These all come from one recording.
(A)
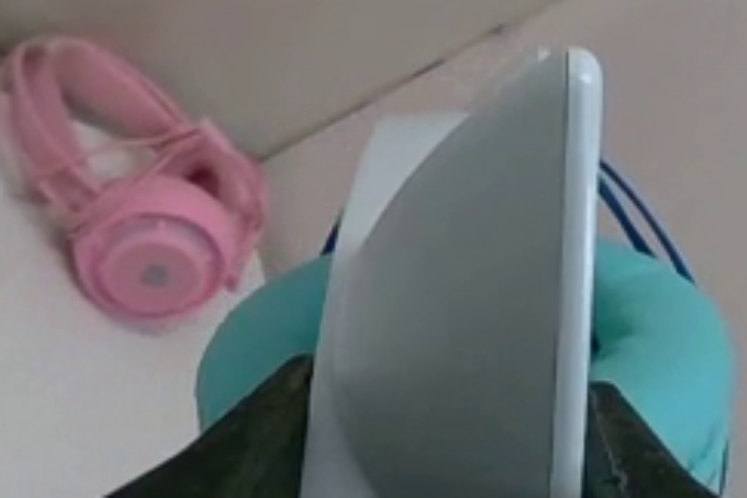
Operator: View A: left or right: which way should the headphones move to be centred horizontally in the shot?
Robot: right
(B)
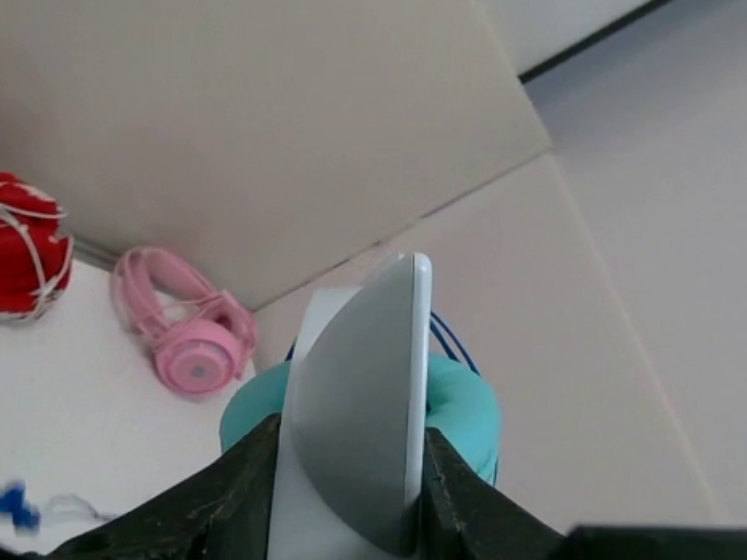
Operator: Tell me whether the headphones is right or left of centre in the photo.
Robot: left
